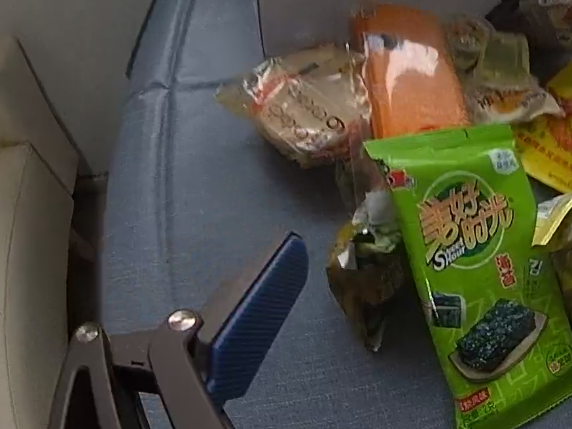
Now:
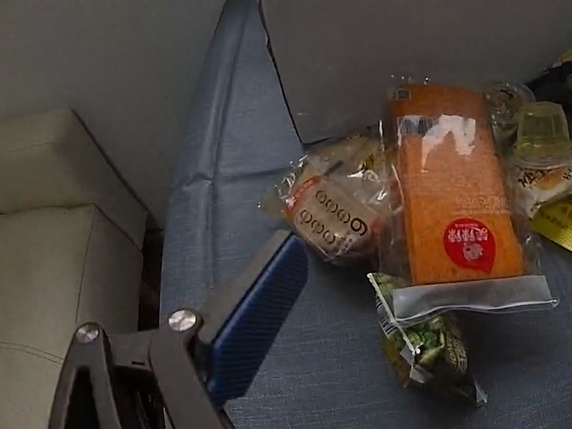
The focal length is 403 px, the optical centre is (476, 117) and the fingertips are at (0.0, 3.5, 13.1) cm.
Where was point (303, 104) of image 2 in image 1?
[276, 11]
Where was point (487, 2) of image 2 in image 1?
out of view
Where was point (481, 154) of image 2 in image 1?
[444, 73]
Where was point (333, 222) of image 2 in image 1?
[307, 118]
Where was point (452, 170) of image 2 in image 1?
[417, 84]
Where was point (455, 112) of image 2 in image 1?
[418, 32]
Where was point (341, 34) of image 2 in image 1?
out of view
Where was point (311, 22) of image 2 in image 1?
out of view
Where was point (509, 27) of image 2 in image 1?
out of view
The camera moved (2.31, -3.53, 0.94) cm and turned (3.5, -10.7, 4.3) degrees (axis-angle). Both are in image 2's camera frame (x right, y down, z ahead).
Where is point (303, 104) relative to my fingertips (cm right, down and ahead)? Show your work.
In image 1: (276, 11)
Lens distortion: too large to triangulate
Depth by eye ≈ 24.5 cm
Right of the camera ≈ -11.2 cm
Down from the camera ≈ -0.8 cm
From the fingertips = (right, down, depth) - fingertips = (-11.2, -0.8, 24.5) - (0.0, 3.5, 13.1) = (-11.2, -4.3, 11.4) cm
Between the fingers? no
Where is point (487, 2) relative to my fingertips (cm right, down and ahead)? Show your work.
In image 1: out of view, so can't triangulate
Depth by eye ≈ 25.3 cm
Right of the camera ≈ 0.7 cm
Down from the camera ≈ -7.5 cm
From the fingertips = (right, down, depth) - fingertips = (0.7, -7.5, 25.3) - (0.0, 3.5, 13.1) = (0.7, -11.0, 12.2) cm
Between the fingers? no
